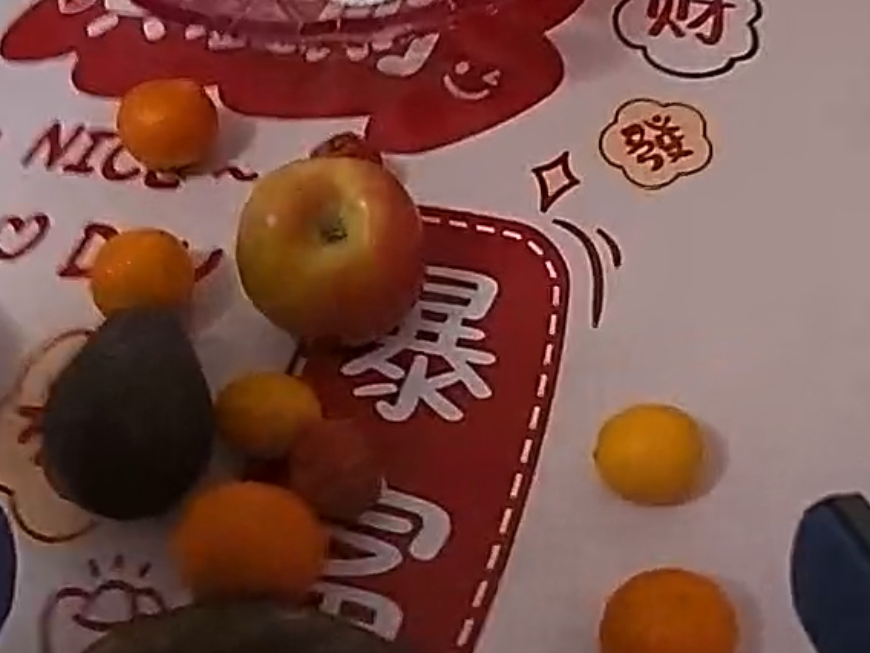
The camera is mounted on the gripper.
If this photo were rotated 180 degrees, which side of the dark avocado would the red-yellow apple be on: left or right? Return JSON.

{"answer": "left"}

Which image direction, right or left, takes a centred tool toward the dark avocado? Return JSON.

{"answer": "left"}

